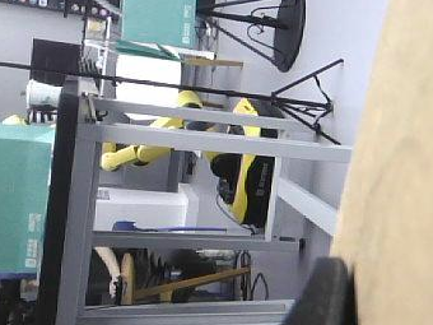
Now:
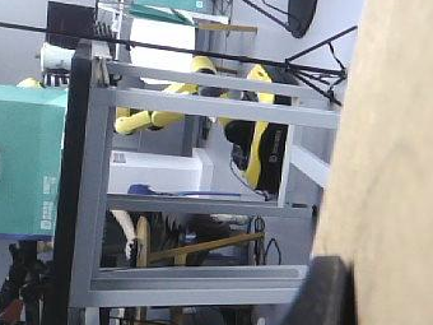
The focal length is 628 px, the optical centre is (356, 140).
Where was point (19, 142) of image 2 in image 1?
[5, 179]
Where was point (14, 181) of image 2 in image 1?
out of view
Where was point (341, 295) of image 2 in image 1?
on the gripper
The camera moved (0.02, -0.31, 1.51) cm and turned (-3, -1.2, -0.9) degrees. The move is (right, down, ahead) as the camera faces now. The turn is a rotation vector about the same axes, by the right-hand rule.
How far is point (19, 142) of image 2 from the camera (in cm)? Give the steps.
Match in image 1: (5, 179)
Lens distortion: small
Without the rotation = (5, 179) rotated by (3, 1.2, 0.9) degrees = (22, 140)
Shift in x = 22 - 19 = 3 px, too small to triangulate
Depth by eye ≈ 140.4 cm
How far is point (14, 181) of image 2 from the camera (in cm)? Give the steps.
Match in image 1: out of view, so can't triangulate
Depth by eye ≈ 141.8 cm
